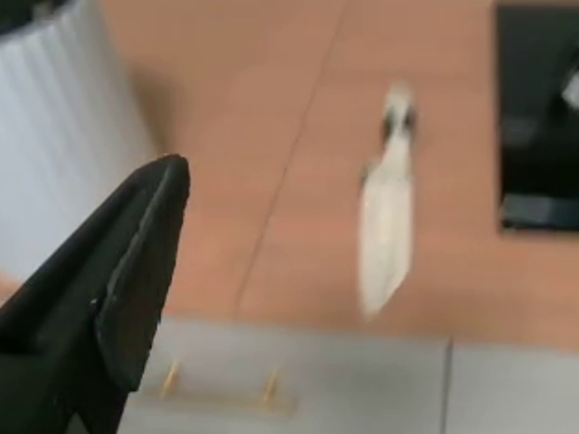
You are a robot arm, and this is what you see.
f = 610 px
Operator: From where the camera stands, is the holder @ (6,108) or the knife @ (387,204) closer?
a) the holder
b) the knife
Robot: a
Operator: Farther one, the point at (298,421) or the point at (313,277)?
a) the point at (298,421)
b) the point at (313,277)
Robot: b
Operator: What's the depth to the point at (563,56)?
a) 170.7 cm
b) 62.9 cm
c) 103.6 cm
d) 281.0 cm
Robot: b
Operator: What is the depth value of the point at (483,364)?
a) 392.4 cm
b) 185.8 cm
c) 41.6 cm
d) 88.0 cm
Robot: c
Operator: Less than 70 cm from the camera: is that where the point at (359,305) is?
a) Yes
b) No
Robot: a
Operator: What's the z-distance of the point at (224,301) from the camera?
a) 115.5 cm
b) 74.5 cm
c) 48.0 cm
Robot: c
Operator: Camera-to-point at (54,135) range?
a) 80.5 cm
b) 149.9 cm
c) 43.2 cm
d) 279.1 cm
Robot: c
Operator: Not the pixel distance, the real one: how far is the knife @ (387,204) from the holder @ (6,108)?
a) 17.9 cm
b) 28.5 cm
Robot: b
